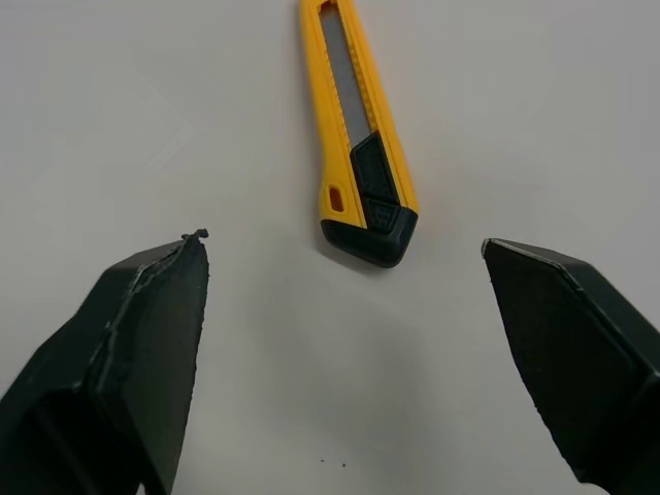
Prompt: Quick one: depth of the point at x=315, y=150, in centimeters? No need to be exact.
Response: 15

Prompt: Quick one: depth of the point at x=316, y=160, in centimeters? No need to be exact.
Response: 15

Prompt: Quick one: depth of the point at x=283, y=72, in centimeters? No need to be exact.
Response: 17

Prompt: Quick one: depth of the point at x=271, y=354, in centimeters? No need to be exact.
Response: 13

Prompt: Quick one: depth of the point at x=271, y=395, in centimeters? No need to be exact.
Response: 12

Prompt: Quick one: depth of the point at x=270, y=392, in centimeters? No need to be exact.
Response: 12

